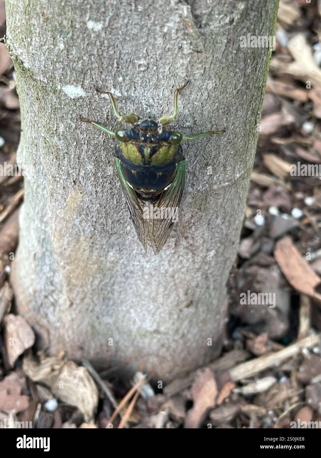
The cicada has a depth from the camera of 9.6 inches.
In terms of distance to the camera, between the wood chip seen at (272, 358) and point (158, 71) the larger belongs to the wood chip seen at (272, 358).
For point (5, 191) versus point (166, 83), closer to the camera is point (166, 83).
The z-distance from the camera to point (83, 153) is 9.7 inches.
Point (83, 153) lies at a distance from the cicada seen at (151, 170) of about 1.1 inches.
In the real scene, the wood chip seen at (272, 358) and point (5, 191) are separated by 7.3 inches, point to point.
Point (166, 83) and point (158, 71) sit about 0.2 inches from each other.
